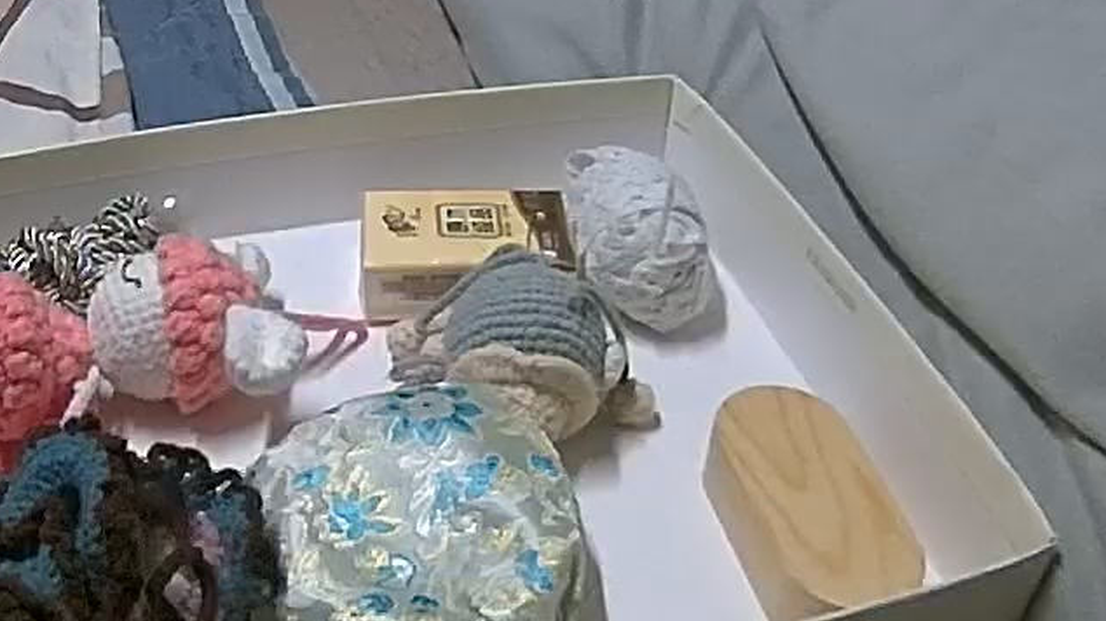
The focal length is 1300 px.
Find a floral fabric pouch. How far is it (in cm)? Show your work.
Pixel: (426, 567)
Endpoints: (281, 570), (579, 513)
Apparent size = √((579 − 281)² + (570 − 513)²) = 303 px
True size ≈ 7.9 cm
Depth = focal length × true size / apparent size = 1300 × 7.9 / 303 = 33.9 cm
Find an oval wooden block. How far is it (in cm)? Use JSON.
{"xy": [819, 524], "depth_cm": 35.8}
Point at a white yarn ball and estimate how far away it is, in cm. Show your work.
Pixel: (644, 236)
Endpoints: (575, 256), (704, 224)
Apparent size = √((704 − 575)² + (256 − 224)²) = 133 px
True size ≈ 4.6 cm
Depth = focal length × true size / apparent size = 1300 × 4.6 / 133 = 45.0 cm
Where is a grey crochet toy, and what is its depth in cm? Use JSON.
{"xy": [531, 332], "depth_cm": 37.9}
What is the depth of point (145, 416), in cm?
41.1
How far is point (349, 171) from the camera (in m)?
0.49
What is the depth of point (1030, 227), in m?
0.36
